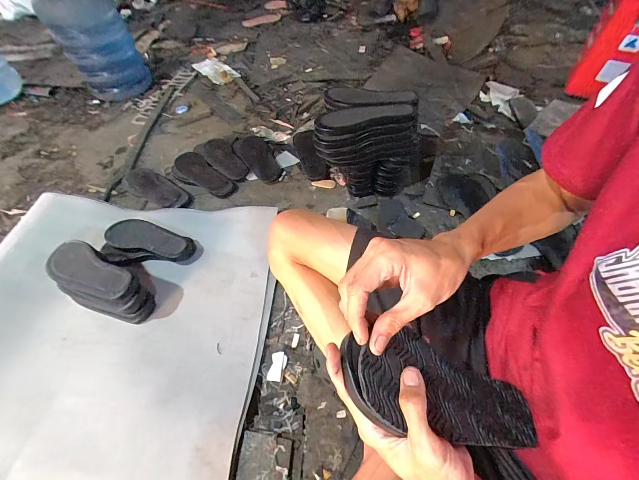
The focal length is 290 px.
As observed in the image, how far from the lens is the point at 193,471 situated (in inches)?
18.16

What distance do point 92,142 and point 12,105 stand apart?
0.543 meters

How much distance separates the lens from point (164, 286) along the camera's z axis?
0.700 m

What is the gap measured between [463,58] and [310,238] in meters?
1.156

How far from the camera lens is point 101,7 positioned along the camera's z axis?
114.1 centimetres

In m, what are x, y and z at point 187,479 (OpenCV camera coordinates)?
(-0.207, 0.375, 0.455)

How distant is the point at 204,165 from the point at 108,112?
69.3 centimetres

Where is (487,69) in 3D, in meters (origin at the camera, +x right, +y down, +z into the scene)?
(0.664, -0.673, 1.147)

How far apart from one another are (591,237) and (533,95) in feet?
3.635

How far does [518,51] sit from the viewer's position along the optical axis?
1.196 meters

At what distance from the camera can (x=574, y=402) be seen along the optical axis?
0.265 metres

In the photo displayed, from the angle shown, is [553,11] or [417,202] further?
[553,11]

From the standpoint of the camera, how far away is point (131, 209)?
0.845 metres

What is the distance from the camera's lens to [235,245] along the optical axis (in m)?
0.754

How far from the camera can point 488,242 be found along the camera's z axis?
0.329 meters

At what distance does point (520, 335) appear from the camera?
1.156ft

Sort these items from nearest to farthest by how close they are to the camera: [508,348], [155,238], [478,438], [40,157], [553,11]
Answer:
[478,438], [508,348], [155,238], [40,157], [553,11]

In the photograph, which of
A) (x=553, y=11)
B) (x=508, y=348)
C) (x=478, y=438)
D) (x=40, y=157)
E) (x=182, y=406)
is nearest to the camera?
(x=478, y=438)

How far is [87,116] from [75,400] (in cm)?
124.5

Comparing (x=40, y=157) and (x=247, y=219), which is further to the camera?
(x=40, y=157)

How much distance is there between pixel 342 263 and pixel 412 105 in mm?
492

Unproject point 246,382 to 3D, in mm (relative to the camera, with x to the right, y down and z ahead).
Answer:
(-140, 275, 561)

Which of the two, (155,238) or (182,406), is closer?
(182,406)
